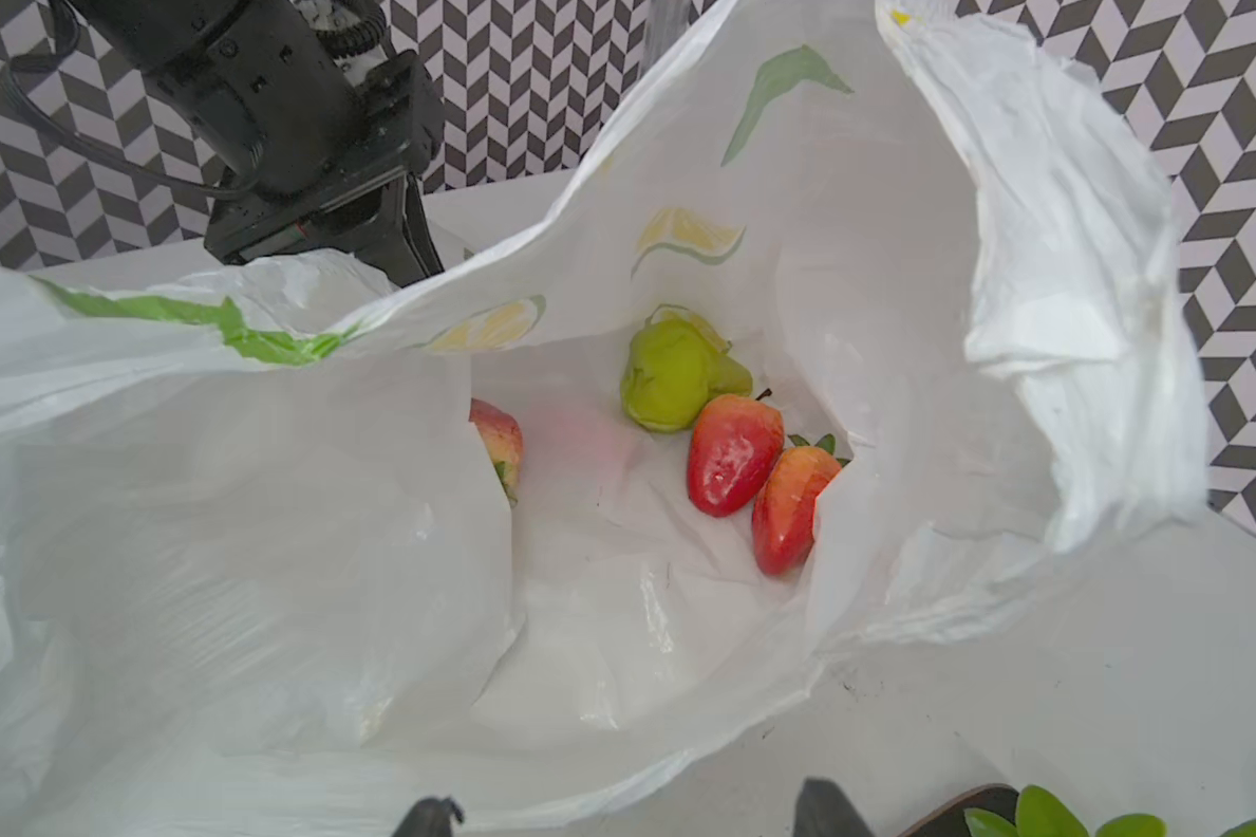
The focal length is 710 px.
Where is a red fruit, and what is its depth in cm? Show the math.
Pixel: (736, 434)
Edge pixels: (701, 510), (756, 401)
Size in the image = √((756 - 701)² + (510 - 401)²) = 122 px
Real size ≈ 6.6 cm
Distance from the camera = focal length · real size / size in the image = 710 · 6.6 / 122 = 38.4 cm
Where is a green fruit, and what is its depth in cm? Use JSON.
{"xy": [680, 368], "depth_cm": 42.4}
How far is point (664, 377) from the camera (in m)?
0.428
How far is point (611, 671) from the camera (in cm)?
33.2
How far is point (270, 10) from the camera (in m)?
0.241
